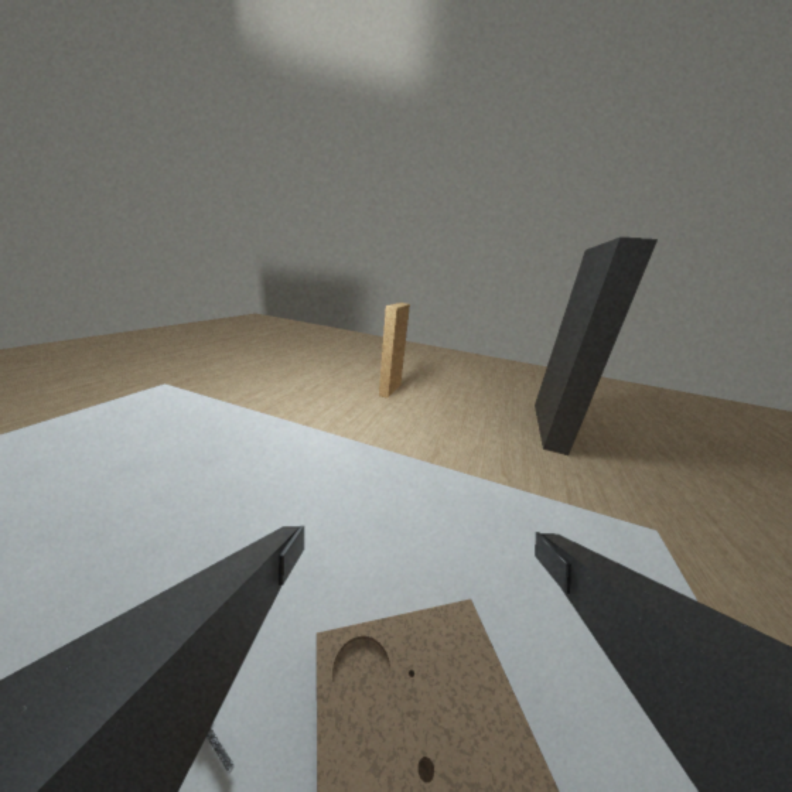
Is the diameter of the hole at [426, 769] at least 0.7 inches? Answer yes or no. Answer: No.
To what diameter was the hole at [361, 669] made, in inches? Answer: 1.6 inches.
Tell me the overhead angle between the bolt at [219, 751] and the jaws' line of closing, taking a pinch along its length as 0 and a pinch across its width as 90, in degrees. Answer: 33°.
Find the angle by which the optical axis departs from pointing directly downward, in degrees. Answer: 66°.
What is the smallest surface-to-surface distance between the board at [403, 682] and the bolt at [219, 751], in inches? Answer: 1.8 inches.
